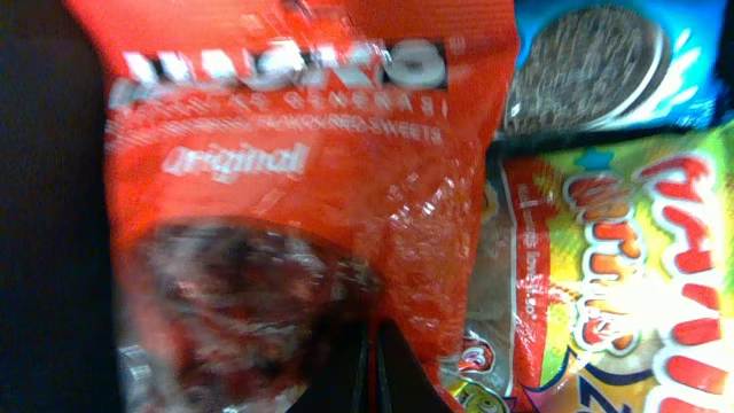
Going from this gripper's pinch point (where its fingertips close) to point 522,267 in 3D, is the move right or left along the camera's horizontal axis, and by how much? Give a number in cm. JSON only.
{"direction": "right", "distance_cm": 5.0}

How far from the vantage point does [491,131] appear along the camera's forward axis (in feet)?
0.314

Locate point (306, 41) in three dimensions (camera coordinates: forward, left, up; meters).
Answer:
(0.098, 0.017, 0.044)

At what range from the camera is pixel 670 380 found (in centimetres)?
10.0

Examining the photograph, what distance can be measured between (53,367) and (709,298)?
167mm

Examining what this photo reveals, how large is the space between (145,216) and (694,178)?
0.148m

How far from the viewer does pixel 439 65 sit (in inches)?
3.75

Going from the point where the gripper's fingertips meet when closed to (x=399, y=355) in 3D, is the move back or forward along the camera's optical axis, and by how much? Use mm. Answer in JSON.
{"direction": "back", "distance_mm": 23}

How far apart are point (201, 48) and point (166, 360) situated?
80 millimetres

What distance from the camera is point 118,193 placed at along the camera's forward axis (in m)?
0.094

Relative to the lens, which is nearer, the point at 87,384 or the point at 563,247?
the point at 87,384

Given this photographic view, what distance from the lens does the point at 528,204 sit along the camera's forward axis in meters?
0.127

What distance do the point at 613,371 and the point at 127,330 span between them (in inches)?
5.13

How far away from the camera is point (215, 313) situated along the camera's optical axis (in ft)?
0.284

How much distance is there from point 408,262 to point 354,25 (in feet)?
0.205

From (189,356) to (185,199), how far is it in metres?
0.037

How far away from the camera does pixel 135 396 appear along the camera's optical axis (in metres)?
0.089

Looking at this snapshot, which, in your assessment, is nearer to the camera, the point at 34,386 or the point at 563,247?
the point at 34,386

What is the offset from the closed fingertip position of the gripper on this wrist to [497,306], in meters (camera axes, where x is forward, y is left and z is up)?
(0.019, -0.040, 0.003)

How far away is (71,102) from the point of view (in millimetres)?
96

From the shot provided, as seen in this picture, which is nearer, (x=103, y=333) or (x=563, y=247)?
(x=103, y=333)

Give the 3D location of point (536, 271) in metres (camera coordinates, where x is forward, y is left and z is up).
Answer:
(0.118, -0.053, -0.020)

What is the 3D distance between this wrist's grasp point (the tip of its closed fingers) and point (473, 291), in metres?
0.041

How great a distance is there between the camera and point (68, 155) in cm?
9.3

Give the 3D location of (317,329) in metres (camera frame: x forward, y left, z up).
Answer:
(0.088, 0.012, -0.029)
